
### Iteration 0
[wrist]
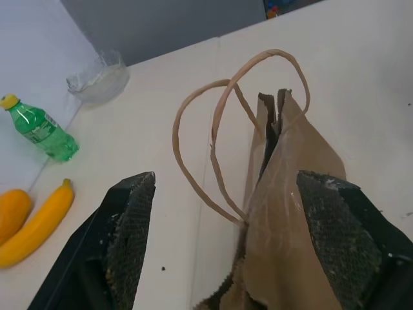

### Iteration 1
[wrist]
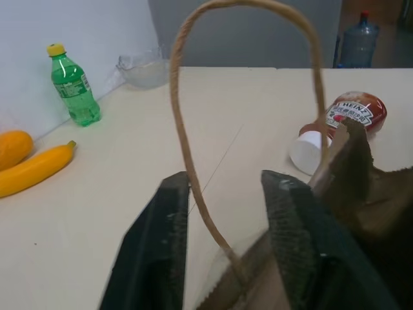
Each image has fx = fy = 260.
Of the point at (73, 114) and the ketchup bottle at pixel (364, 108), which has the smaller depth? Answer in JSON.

{"value": "ketchup bottle at pixel (364, 108)"}

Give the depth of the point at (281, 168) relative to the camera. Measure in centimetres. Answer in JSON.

{"value_cm": 34.1}

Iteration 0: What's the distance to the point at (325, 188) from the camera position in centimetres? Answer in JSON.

{"value_cm": 8.2}

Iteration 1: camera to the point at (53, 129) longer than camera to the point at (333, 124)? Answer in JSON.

{"value": true}

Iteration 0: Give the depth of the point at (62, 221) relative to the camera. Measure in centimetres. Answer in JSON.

{"value_cm": 43.0}

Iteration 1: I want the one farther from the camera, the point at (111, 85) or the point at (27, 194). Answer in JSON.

{"value": "point at (111, 85)"}

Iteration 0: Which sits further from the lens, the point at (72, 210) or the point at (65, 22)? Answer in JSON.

{"value": "point at (65, 22)"}

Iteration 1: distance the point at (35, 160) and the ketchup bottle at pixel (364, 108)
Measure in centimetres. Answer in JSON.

{"value_cm": 47.9}

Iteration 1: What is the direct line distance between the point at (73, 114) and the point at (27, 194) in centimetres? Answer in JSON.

{"value_cm": 19.8}

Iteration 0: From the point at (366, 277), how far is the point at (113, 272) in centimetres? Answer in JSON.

{"value_cm": 6.2}

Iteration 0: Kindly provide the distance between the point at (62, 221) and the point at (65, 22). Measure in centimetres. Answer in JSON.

{"value_cm": 55.6}

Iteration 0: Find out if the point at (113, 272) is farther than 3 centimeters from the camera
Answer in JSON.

{"value": true}

